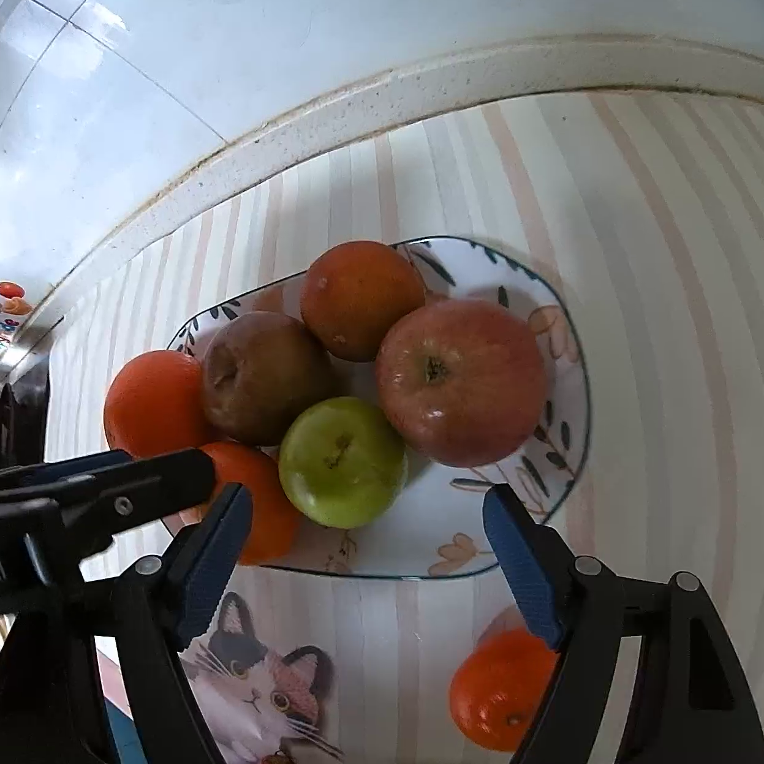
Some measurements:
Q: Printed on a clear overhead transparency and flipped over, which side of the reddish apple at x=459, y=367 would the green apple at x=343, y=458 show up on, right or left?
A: right
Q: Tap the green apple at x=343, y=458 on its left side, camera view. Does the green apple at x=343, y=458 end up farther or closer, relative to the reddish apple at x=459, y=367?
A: closer
